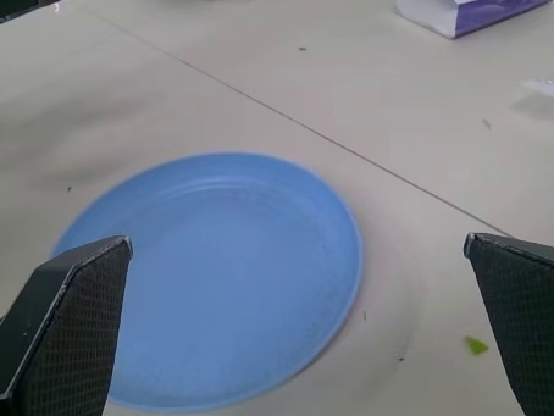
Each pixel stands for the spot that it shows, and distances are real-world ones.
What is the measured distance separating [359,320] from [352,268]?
30 mm

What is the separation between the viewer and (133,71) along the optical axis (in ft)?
1.74

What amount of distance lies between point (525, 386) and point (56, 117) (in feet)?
1.58

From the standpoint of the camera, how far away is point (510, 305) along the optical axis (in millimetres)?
92

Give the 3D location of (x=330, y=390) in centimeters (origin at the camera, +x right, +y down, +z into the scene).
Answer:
(2.6, 9.0, 23.6)

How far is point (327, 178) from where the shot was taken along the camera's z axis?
370mm

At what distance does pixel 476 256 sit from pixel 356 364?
0.16m

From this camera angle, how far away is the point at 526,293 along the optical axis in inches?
3.42

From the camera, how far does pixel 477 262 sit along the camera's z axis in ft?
0.34

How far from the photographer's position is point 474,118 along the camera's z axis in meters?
0.41

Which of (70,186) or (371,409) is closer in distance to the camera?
(371,409)

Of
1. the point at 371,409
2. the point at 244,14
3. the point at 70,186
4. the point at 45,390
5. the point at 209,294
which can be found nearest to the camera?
the point at 45,390

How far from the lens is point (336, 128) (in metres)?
0.42

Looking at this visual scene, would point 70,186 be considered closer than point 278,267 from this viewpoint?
No

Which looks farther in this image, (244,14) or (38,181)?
(244,14)

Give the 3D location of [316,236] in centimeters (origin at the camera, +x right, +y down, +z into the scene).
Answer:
(2.5, 1.8, 31.1)

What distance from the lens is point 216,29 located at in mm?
595

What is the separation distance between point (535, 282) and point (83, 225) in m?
0.29

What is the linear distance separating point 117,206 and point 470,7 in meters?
0.39

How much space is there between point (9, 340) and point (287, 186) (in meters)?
0.29

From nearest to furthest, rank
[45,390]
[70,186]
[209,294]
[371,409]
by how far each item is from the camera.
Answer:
[45,390] → [371,409] → [209,294] → [70,186]

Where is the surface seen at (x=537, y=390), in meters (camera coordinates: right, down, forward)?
(0.043, 0.031, 0.084)

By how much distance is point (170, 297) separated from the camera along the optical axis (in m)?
0.29
